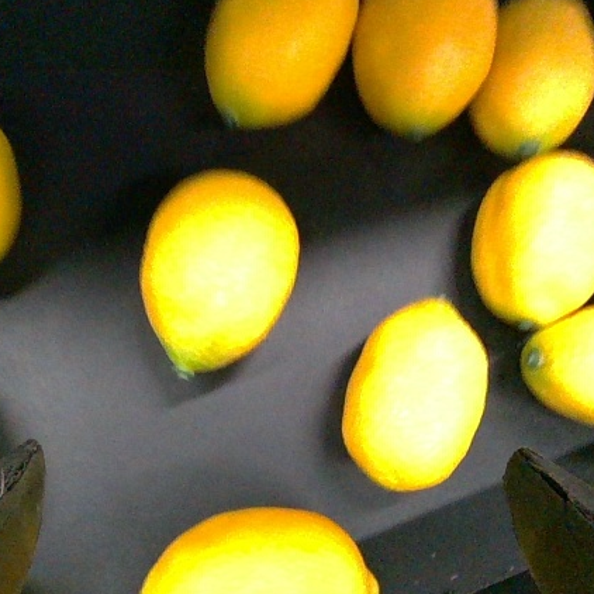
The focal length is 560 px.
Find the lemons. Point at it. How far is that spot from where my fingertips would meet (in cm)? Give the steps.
Where the fingertips would meet: at (272, 465), depth ≈ 10.0 cm
Lemons: at (217, 269), depth ≈ 20.4 cm
Forward = object depth - fingertip depth = 20.4 - 10.0 = 10.4 cm
Right of the fingertips ≈ -1.2 cm
Down from the fingertips ≈ -4.8 cm
Total distance = √(forward² + right² + down²) = √(10.4² + (-1.2)² + (-4.8)²) = 11.5 cm
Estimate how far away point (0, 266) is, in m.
0.26
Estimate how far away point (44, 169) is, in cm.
27.2
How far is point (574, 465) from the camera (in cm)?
26.0
